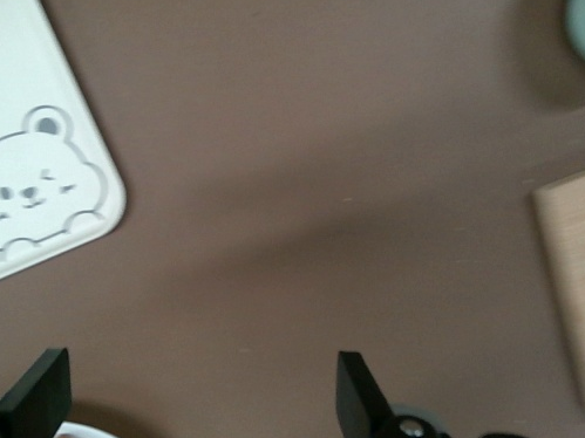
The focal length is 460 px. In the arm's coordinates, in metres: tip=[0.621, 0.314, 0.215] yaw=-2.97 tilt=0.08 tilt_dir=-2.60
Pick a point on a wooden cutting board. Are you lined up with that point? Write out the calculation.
Wooden cutting board: pixel (575, 204)
Where the gripper would land: (202, 246)
Offset right in the image ≈ 0.327 m
Offset up in the image ≈ 0.030 m
Image right, in the arm's axes = (cos(yaw), sin(yaw)) = (cos(-2.97), sin(-2.97)) = (-0.985, -0.171)
Image up, in the arm's axes = (-sin(yaw), cos(yaw)) = (0.171, -0.985)
Move = offset right · image right + offset up · image up = 0.327 · (-0.985, -0.171) + 0.030 · (0.171, -0.985) = (-0.317, -0.085) m
Target = tip + move = (0.621, 0.314) + (-0.317, -0.085) = (0.304, 0.229) m
Distance to move = √((-0.317)² + (-0.085)²) = 0.328 m
Lined up (within 0.02 m)? 0.328 ≥ 0.02, so no
